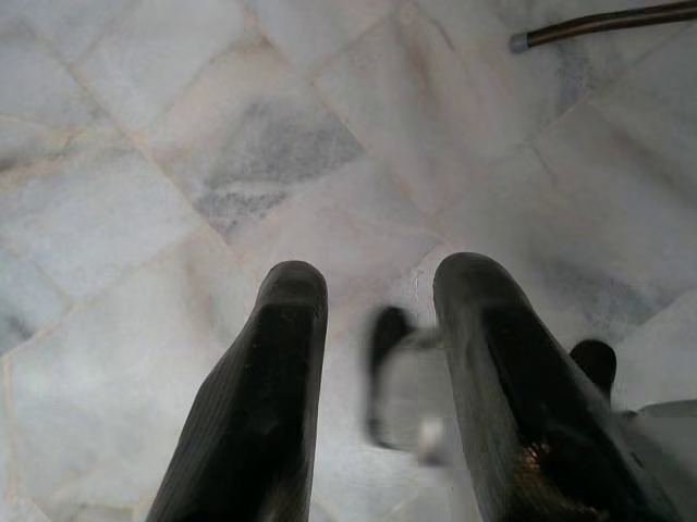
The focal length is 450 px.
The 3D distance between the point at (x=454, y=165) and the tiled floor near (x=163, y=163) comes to 0.422 m.
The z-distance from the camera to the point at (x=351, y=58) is 0.647 m.
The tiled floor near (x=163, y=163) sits 0.641 m from the camera.
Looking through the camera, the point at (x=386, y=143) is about 0.641 m away.
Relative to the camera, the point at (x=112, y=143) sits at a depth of 0.641 m.
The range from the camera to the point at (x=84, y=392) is 0.630 m.
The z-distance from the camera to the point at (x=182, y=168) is 0.640 m.
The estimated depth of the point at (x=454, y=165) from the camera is 0.640 m.
